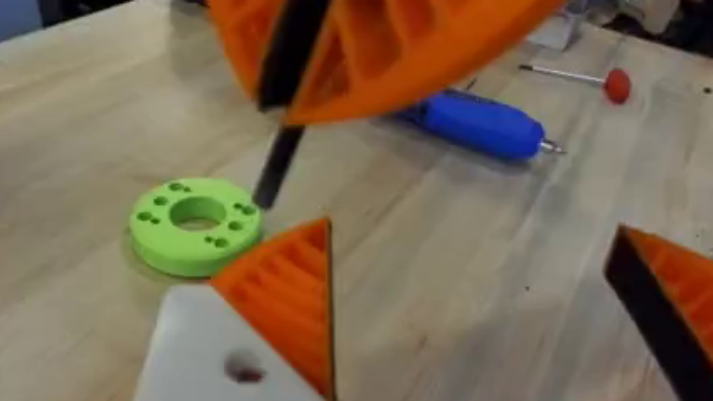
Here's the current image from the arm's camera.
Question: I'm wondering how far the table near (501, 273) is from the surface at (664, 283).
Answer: About 0.292 m.

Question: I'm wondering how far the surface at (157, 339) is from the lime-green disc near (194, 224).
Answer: About 0.327 m.

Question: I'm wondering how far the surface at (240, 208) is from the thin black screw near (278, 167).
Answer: About 0.287 m.

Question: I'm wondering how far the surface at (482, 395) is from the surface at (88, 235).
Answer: About 0.275 m.

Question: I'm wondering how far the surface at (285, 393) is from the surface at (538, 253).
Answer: About 0.376 m.

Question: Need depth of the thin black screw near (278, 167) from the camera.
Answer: About 0.147 m from the camera.

